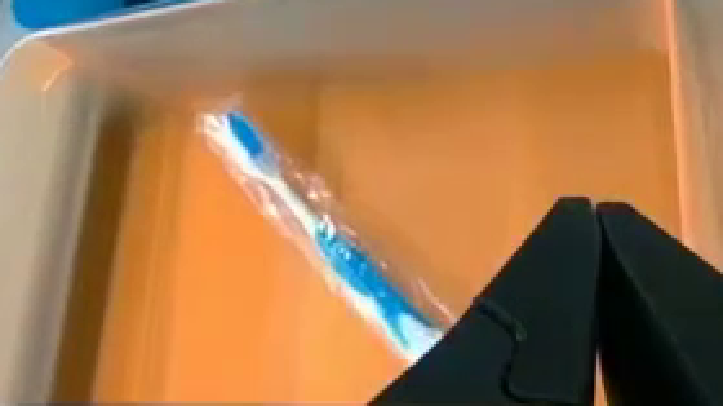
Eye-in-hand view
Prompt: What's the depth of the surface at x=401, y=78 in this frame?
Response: 12.9 inches

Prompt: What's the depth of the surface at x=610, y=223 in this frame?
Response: 3.7 inches

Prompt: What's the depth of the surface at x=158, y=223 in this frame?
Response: 14.5 inches

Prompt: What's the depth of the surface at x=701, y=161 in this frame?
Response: 10.3 inches

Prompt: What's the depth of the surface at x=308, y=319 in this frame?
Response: 12.6 inches

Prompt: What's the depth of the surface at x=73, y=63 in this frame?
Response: 13.8 inches

